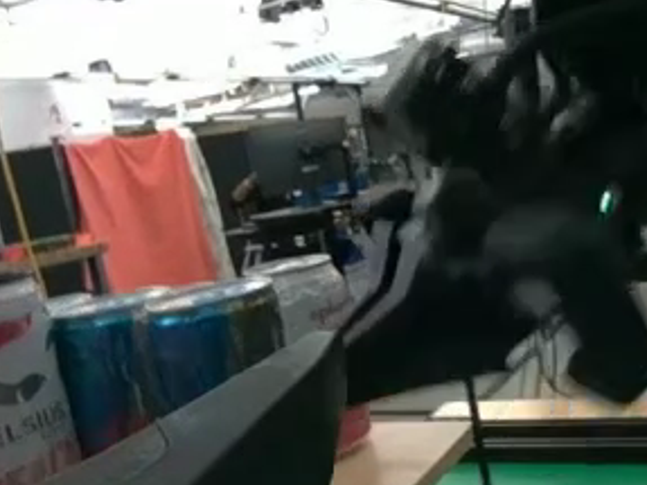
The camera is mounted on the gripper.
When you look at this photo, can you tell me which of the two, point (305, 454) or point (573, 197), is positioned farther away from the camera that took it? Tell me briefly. That would be point (573, 197).
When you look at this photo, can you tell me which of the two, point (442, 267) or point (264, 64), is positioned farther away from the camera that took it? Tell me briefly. That would be point (264, 64).
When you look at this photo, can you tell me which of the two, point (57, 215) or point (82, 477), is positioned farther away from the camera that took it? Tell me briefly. That would be point (57, 215).
